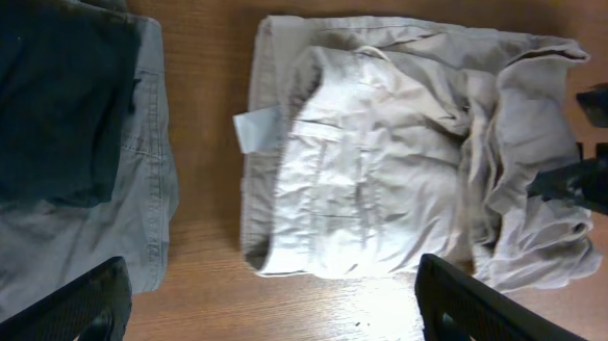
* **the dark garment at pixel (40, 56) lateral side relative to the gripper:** Left.
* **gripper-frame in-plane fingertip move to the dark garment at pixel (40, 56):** 14.5 centimeters left, 3.6 centimeters up.
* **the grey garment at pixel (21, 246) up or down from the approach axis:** Down.
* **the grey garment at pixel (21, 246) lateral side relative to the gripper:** Left.
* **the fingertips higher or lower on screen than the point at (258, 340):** Higher.
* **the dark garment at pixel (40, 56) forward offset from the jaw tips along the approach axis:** 14.1 centimeters.
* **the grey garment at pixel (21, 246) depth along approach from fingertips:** 10.6 centimeters.
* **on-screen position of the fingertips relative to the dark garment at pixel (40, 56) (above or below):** Below.
